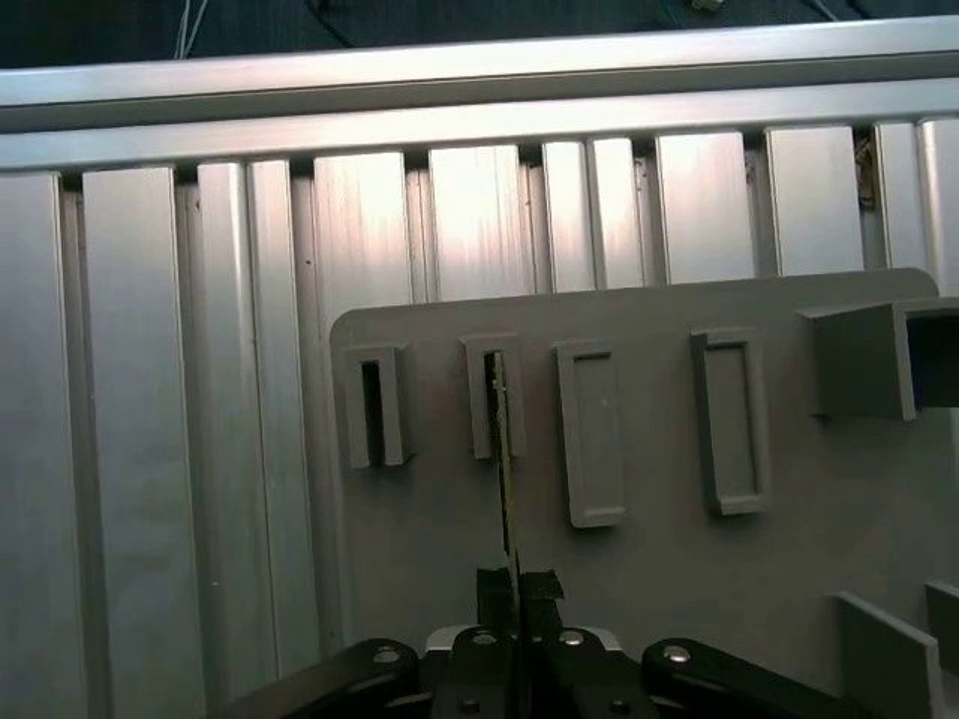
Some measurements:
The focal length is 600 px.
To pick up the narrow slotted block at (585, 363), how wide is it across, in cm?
about 1.8cm
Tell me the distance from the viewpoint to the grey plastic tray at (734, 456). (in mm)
about 189mm
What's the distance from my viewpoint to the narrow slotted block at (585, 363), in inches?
about 7.4in
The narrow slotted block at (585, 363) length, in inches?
about 2.3in
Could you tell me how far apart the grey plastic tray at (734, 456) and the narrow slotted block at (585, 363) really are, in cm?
about 5.7cm
